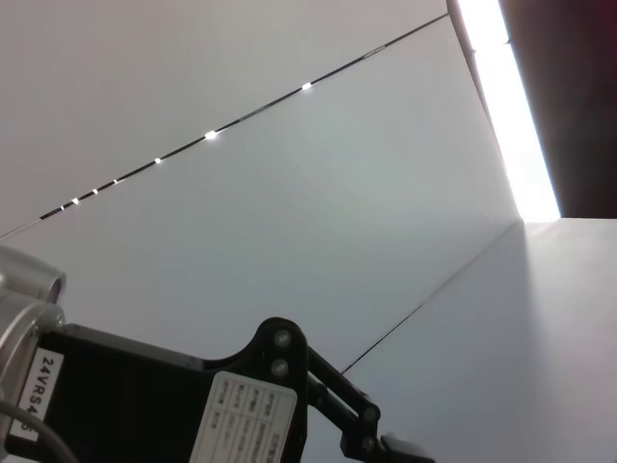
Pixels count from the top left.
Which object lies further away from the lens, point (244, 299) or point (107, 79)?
Point (244, 299).
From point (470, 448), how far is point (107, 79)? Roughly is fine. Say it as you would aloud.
Fifty-seven centimetres.
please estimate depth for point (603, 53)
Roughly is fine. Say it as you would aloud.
Two hundred one centimetres.
